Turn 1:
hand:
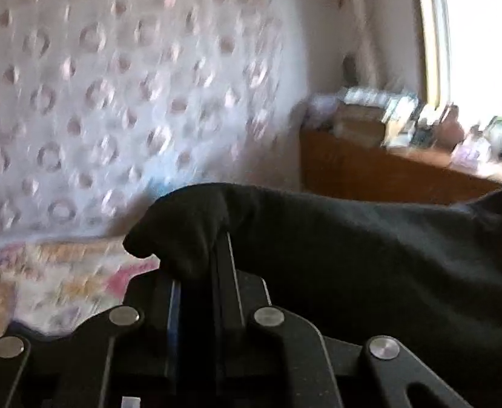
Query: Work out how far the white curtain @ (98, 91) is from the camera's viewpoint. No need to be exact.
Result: 1.7 m.
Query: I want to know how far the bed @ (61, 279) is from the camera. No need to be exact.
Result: 1.0 m.
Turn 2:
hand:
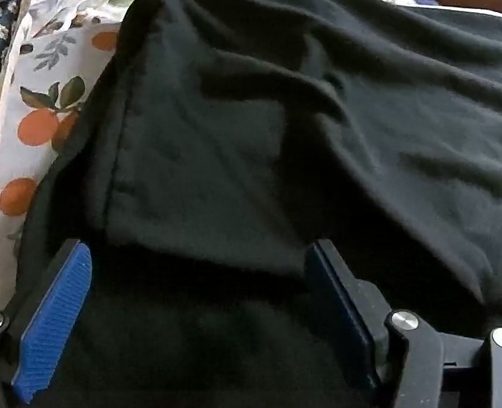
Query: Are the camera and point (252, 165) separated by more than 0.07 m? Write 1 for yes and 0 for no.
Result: 1
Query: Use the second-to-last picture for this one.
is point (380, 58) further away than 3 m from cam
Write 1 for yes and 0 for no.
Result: 0
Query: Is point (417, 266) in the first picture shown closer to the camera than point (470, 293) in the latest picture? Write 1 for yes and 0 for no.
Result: 0
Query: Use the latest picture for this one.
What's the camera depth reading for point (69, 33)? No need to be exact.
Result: 0.2 m.
